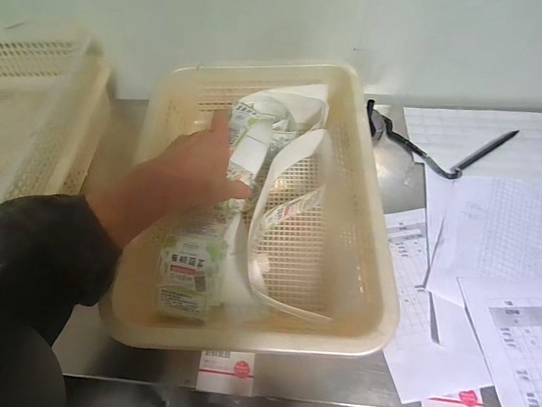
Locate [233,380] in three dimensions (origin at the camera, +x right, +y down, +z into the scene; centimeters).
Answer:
(-4.1, 19.2, 34.2)

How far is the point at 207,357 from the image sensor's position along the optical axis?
13.82 inches

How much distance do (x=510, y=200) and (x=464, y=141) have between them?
4.20 inches

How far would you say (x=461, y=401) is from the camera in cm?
33.9

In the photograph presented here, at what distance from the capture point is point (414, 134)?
0.52 metres

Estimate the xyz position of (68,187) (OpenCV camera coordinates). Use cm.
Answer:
(-28.1, -2.3, 41.6)

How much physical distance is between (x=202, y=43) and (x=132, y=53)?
136 mm

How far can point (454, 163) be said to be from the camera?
489mm

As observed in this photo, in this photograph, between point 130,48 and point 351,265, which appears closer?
point 351,265

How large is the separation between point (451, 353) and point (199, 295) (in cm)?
28.0

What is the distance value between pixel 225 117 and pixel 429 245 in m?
0.30

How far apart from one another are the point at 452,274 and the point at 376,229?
0.525ft

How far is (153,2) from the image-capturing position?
542mm

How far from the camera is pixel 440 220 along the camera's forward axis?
0.45 m

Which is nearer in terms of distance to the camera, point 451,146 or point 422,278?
point 422,278

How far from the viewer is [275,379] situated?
1.147ft

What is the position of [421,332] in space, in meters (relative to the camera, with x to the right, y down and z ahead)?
(0.167, 0.144, 0.372)

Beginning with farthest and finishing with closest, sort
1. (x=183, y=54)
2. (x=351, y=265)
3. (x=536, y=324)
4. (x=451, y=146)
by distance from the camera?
(x=183, y=54), (x=451, y=146), (x=536, y=324), (x=351, y=265)

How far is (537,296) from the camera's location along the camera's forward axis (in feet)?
1.29

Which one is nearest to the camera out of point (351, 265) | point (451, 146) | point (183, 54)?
point (351, 265)

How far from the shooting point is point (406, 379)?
0.35 metres

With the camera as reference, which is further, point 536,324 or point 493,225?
point 493,225

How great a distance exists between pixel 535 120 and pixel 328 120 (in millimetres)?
360
